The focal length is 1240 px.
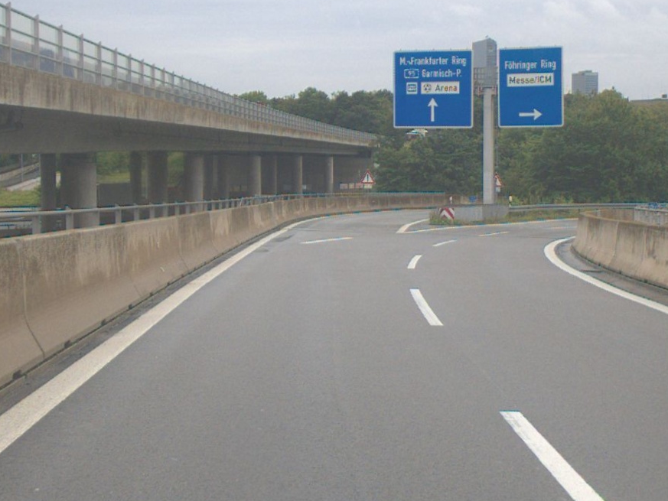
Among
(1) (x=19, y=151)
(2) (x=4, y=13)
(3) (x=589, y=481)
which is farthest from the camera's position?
(1) (x=19, y=151)

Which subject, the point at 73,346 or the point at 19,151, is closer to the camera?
the point at 73,346

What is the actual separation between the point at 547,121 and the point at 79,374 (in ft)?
202

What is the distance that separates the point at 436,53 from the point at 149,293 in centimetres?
5615

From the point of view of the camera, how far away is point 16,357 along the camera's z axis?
9.61 metres

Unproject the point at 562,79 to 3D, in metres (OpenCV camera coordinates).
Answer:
(12.90, -9.14, 69.25)

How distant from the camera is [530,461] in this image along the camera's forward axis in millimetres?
7187

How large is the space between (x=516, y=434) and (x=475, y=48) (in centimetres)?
6418

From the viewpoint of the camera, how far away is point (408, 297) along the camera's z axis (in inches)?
734

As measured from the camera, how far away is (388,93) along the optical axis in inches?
2846

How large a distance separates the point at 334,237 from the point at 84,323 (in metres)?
30.5

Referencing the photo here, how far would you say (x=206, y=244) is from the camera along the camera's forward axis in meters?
26.6

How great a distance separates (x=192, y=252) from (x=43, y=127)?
17.0m

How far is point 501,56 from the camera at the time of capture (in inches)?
2764

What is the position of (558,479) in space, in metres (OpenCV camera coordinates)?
(1.26, 1.22, 7.00)

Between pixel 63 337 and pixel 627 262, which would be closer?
pixel 63 337

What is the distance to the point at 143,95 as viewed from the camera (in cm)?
3921

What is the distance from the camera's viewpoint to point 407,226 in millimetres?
58063

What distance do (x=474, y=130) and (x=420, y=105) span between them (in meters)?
3.48

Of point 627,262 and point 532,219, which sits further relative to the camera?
point 532,219

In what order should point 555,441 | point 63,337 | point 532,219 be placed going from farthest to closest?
point 532,219 → point 63,337 → point 555,441

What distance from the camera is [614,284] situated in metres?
22.8

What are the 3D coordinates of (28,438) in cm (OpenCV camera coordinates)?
(-190, 111, 775)
